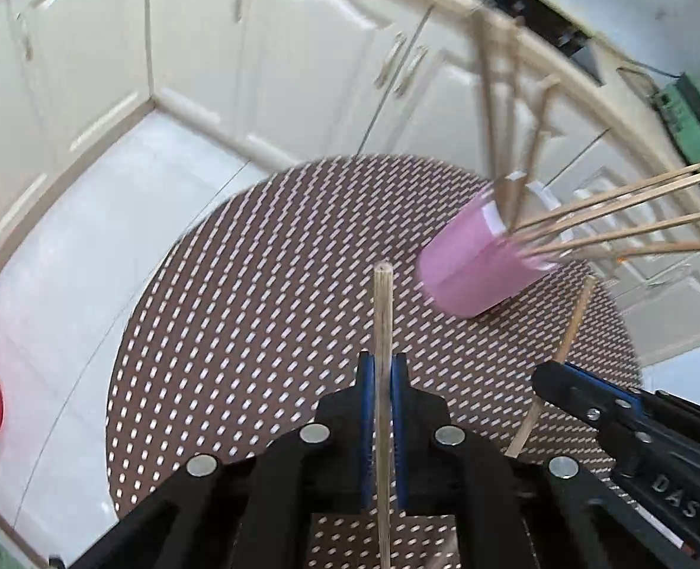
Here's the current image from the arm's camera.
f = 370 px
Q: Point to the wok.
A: not in this picture
Q: Find a round brown polka-dot table. Give the pixel, then the depth in inches.
A: (238, 334), 10 inches
Q: Tell me the distance from the viewpoint to the pink cup. [inches] A rough figure will do.
A: 10
Q: Which is closer to the camera if you compare pixel (520, 127) and pixel (533, 82)?
A: pixel (533, 82)
